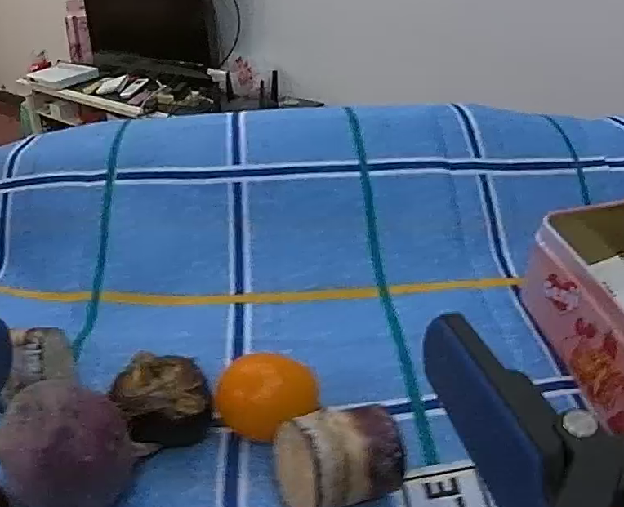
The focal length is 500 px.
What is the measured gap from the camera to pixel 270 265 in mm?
277

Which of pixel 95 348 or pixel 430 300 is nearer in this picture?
pixel 95 348

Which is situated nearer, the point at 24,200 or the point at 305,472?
the point at 305,472

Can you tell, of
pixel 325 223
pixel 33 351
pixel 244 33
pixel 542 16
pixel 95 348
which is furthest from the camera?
pixel 244 33

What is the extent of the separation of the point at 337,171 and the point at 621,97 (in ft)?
3.654

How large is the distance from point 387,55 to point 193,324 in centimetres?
130.8

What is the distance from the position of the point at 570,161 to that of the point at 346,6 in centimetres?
124.0

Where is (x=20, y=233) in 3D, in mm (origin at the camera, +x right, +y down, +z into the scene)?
(-182, -8, 277)

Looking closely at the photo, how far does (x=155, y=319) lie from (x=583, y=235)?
0.242m

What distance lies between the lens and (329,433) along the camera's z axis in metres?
0.158

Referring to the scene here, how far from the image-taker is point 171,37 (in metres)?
1.634

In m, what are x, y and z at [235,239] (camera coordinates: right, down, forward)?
(-0.043, -0.008, 0.283)

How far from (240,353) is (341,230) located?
0.097 meters

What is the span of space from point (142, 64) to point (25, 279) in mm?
1781

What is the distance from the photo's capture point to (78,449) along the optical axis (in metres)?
0.137

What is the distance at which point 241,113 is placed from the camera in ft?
1.076

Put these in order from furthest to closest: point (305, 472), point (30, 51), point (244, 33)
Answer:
point (30, 51) → point (244, 33) → point (305, 472)

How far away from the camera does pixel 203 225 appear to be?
28.4 cm

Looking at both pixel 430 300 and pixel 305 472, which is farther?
pixel 430 300

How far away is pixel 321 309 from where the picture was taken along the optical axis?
0.260 metres

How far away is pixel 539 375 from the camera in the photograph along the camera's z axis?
21.7 centimetres

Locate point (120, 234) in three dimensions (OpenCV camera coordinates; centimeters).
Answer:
(-11.0, -0.9, 27.4)

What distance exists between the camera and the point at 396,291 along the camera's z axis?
0.887 feet
